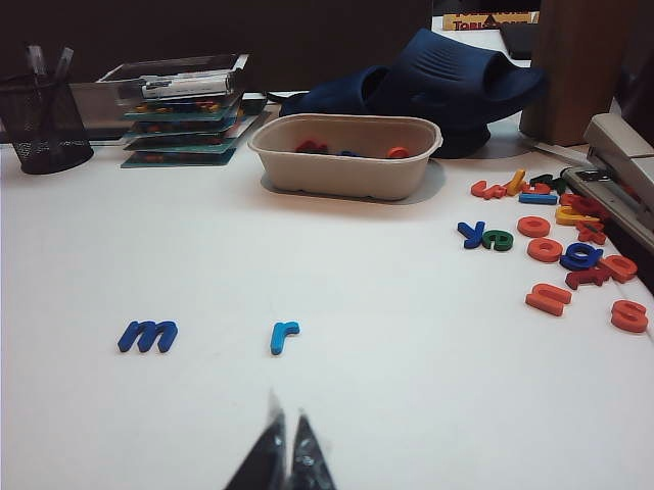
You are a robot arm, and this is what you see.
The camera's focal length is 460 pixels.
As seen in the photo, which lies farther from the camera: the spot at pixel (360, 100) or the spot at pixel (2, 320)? the spot at pixel (360, 100)
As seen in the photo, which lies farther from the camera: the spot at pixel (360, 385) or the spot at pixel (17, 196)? the spot at pixel (17, 196)
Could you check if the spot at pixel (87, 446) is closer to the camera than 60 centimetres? yes
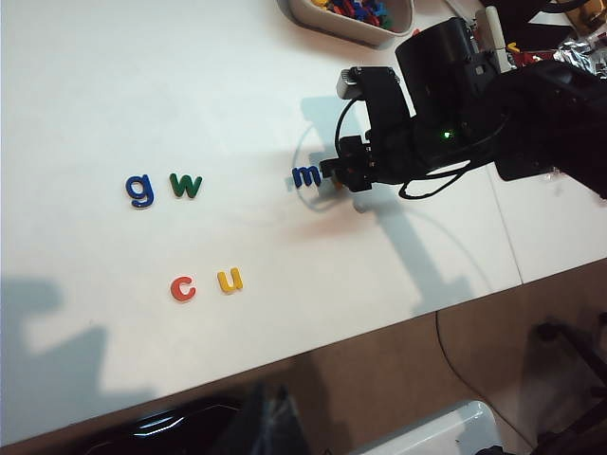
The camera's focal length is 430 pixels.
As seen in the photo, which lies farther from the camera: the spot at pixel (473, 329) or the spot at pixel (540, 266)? the spot at pixel (473, 329)
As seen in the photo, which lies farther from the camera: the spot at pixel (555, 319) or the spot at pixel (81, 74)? the spot at pixel (555, 319)
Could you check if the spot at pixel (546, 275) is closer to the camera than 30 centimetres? no
